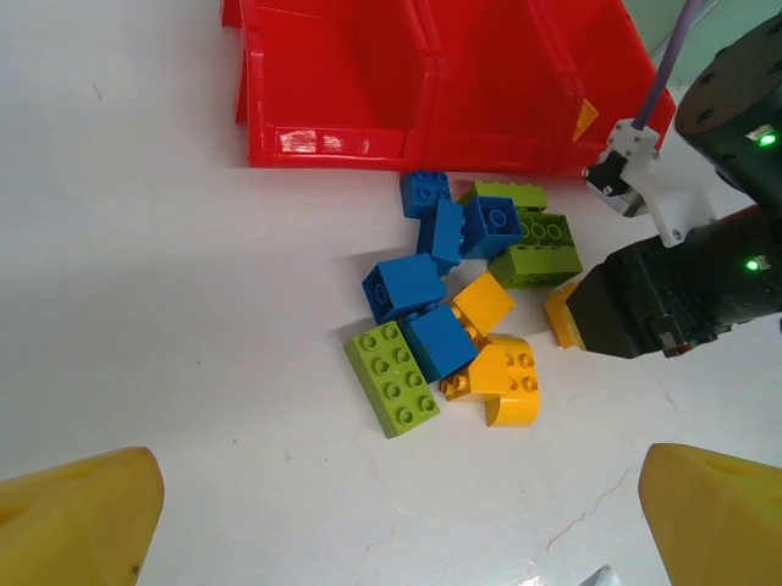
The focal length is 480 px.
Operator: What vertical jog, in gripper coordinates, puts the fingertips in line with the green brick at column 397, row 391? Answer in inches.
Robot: Down: 4.0 in.
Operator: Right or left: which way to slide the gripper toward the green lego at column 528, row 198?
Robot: Right.
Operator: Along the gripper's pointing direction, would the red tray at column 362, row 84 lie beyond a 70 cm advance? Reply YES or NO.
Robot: NO.
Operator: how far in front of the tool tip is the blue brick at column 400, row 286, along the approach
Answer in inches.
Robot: About 7.9 in.
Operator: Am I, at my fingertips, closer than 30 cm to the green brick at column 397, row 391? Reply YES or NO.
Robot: YES.
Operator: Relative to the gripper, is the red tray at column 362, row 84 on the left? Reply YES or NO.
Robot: YES.
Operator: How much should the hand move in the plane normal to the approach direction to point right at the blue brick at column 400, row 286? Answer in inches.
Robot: Right: 0.1 in; down: 2.1 in.
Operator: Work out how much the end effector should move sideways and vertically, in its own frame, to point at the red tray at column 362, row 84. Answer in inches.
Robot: Left: 1.1 in; up: 2.2 in.
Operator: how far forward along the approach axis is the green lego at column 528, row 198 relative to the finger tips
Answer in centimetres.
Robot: About 29.7 cm.
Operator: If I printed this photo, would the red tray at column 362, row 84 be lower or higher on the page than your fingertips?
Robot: Higher.
